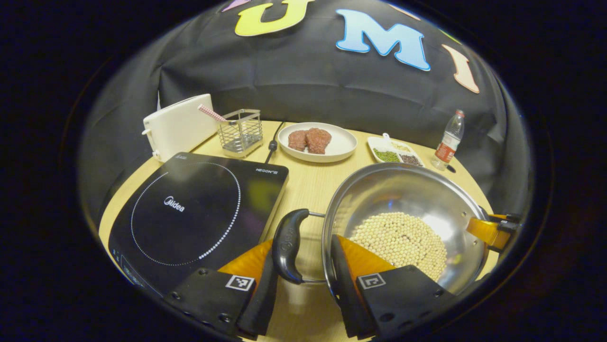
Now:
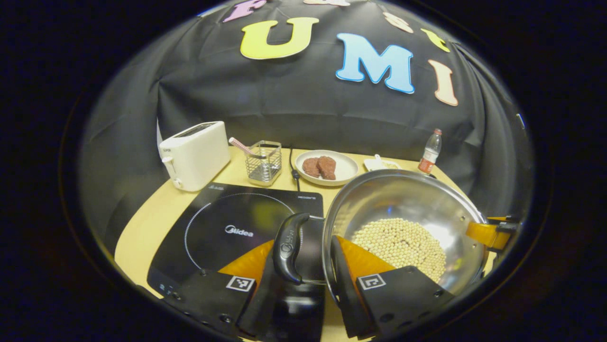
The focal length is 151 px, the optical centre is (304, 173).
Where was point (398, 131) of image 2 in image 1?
[411, 110]
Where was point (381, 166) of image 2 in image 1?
[389, 147]
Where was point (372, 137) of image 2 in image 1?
[380, 113]
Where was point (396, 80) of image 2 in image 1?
[408, 56]
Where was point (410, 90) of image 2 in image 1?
[426, 67]
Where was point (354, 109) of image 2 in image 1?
[359, 79]
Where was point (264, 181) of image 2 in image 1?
[237, 152]
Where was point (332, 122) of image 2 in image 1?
[332, 94]
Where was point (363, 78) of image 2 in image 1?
[368, 49]
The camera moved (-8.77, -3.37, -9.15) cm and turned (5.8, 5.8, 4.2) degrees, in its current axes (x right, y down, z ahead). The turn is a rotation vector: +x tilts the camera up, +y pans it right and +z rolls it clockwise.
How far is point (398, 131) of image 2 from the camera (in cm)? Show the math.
Same point in image 1: (411, 110)
Lens distortion: too large to triangulate
Depth ≈ 57.2 cm
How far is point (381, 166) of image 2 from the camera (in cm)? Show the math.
Same point in image 1: (389, 147)
Lens distortion: too large to triangulate
Depth ≈ 53.7 cm
